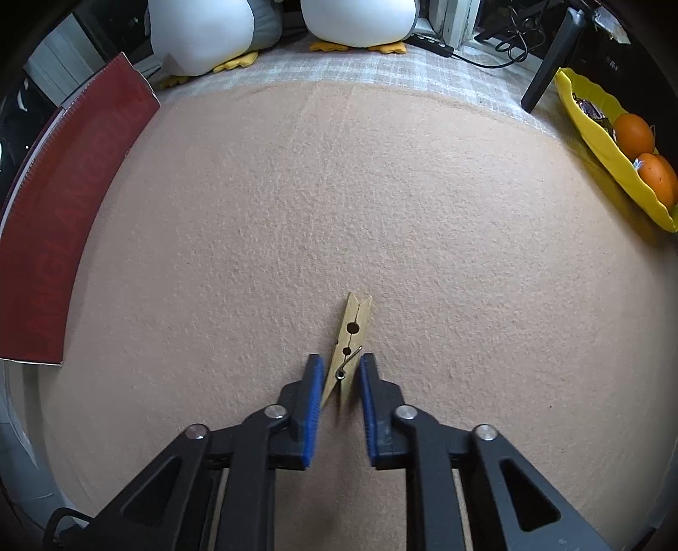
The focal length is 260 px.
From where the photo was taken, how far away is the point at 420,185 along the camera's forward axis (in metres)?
0.144

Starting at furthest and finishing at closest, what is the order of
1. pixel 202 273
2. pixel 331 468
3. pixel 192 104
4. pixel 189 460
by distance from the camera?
pixel 192 104 → pixel 202 273 → pixel 331 468 → pixel 189 460

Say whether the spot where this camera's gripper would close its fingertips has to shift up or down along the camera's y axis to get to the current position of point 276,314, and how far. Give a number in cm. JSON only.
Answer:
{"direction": "up", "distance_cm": 2.6}

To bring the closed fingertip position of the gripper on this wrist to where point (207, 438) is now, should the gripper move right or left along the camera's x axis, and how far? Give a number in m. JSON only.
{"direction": "left", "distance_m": 0.041}

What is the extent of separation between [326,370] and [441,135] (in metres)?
0.173

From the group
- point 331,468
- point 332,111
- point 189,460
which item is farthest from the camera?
point 332,111

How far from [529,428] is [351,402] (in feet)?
0.363

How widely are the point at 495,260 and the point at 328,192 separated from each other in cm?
10.6

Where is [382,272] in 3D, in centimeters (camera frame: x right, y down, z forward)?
(2.2, -1.1, 13.4)

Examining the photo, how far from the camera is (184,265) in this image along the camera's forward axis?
144 millimetres

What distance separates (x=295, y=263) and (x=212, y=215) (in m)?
0.069

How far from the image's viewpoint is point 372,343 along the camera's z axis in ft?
0.417

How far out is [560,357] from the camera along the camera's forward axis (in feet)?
0.381

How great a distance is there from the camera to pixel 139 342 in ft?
0.445

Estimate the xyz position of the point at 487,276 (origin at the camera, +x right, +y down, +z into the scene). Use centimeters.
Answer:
(8.3, -1.0, 13.0)

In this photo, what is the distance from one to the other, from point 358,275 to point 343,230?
0.089 feet

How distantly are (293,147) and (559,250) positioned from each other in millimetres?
196

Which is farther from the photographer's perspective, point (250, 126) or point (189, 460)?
point (250, 126)

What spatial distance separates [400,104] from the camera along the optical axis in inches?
6.37

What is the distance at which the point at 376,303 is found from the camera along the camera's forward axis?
0.131 meters

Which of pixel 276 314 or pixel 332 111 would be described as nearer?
pixel 276 314

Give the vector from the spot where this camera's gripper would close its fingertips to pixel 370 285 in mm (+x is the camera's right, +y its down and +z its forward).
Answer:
(15, -41, 4)

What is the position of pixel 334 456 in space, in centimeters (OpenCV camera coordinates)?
(-0.2, 8.3, 11.7)

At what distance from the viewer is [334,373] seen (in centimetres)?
11.9

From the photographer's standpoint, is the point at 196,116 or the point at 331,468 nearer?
the point at 331,468

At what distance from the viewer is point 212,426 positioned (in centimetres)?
12.3

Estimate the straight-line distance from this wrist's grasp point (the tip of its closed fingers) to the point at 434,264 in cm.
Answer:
7.3
